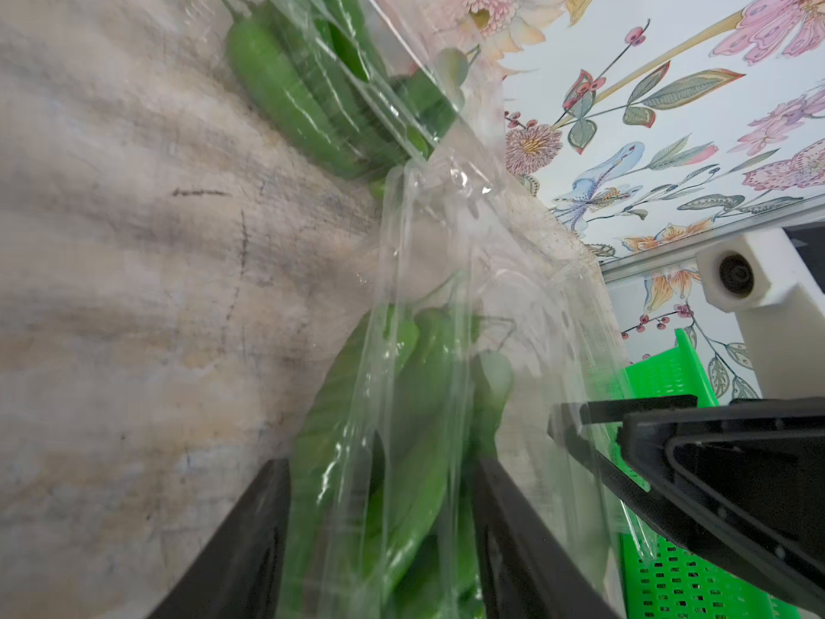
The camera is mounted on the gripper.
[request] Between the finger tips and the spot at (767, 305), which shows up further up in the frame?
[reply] In the frame, the spot at (767, 305) appears further up.
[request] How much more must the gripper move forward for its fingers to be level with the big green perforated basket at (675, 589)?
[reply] Around 111mm forward.
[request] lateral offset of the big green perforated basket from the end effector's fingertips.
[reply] 237mm to the right, more or less.
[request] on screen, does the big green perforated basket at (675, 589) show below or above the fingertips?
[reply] In the picture, the big green perforated basket at (675, 589) is below the fingertips.
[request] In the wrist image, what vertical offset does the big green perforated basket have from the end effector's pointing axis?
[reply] Roughly 284mm down.
